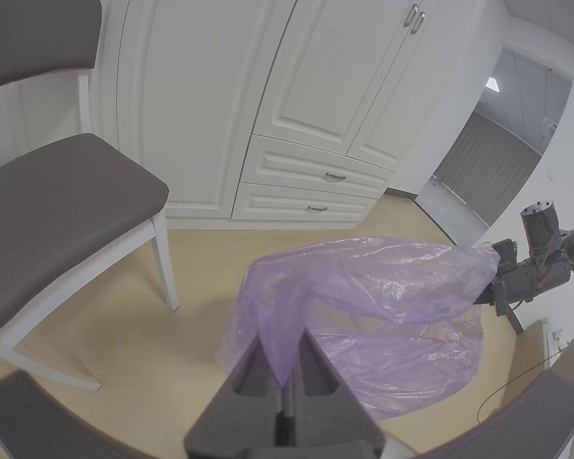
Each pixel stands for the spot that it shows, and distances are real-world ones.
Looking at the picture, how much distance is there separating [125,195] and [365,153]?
2.749ft

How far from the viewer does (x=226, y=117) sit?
49.0 centimetres

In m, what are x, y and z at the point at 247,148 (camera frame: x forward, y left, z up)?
(0.585, 0.128, 0.263)

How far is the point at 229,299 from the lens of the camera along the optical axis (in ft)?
2.050

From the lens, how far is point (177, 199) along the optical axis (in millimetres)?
628

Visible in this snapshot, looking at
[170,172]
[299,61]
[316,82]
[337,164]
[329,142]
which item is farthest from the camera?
[337,164]

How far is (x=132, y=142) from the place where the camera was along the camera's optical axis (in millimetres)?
429

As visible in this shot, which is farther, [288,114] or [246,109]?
[288,114]

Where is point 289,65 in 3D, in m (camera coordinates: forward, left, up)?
(0.433, -0.008, 0.456)

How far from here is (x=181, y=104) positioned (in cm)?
41.7

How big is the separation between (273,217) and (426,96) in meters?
0.894

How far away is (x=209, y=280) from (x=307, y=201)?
526 mm

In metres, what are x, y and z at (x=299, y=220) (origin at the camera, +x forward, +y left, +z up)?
(0.946, -0.059, 0.046)

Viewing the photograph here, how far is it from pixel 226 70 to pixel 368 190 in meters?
0.840

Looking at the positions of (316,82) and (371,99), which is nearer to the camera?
(316,82)

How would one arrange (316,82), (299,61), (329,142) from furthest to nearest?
1. (329,142)
2. (316,82)
3. (299,61)

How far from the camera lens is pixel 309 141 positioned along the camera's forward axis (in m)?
0.639

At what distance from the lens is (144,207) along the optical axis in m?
0.230

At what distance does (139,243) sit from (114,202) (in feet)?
0.293

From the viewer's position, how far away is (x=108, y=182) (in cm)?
22.6

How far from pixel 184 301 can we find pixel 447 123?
265.0cm

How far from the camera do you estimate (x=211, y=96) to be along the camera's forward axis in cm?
43.1

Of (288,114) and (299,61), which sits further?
(288,114)
